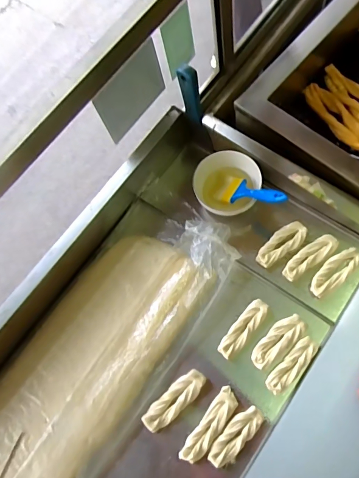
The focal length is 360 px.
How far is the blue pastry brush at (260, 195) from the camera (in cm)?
68.9
